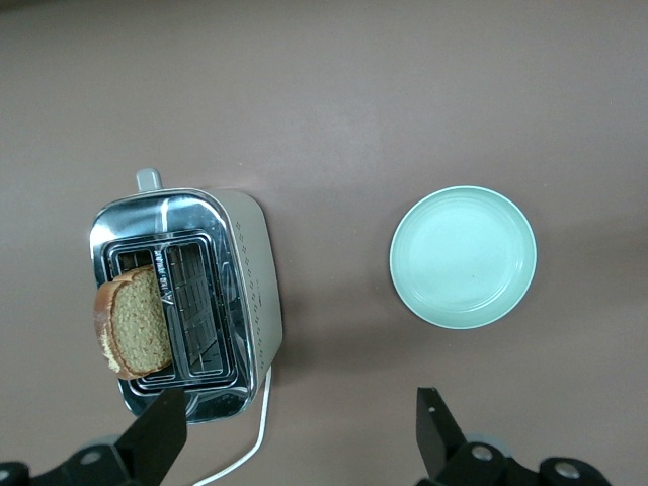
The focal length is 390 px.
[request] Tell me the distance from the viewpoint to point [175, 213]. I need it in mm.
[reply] approximately 386 millimeters
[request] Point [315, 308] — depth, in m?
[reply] approximately 0.579 meters
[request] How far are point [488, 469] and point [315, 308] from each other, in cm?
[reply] approximately 48.7 centimeters
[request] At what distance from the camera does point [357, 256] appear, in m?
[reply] approximately 0.566 meters
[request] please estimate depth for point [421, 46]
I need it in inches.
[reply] approximately 20.7 inches
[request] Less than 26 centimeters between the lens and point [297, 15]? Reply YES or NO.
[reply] NO
